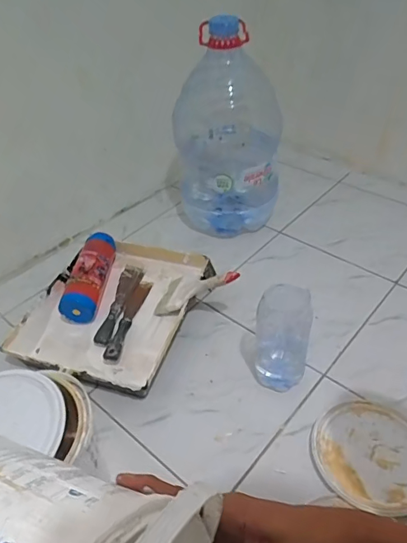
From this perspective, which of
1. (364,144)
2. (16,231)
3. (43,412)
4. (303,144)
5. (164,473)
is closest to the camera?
(43,412)

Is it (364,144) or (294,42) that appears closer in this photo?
(294,42)

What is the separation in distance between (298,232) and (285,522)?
79.5cm

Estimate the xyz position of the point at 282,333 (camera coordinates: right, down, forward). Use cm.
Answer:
(13.1, 10.3, 72.6)

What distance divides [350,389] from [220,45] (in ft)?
2.186

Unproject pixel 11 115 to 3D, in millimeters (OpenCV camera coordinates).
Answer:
(-462, -376, 1064)

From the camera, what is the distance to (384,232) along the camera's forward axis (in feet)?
3.448

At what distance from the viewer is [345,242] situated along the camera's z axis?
1.015 metres

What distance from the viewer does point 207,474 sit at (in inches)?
25.91

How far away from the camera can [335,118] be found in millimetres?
998

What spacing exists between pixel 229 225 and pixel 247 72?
33.4 centimetres

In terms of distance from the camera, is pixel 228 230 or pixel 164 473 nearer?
pixel 164 473

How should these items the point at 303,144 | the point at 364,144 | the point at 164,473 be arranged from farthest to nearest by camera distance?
the point at 303,144, the point at 364,144, the point at 164,473

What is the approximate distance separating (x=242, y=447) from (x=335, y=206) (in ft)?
2.212

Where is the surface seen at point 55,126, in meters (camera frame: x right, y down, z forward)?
(-0.377, -0.369, 1.124)

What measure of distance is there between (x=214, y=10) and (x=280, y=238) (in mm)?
492

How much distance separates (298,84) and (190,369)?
593 millimetres

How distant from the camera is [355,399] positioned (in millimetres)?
729

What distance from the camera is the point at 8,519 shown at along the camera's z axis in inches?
9.63

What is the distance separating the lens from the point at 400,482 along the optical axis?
24.48 inches

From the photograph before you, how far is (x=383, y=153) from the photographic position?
1.108 meters

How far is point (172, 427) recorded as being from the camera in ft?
2.368

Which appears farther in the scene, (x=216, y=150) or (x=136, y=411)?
(x=216, y=150)
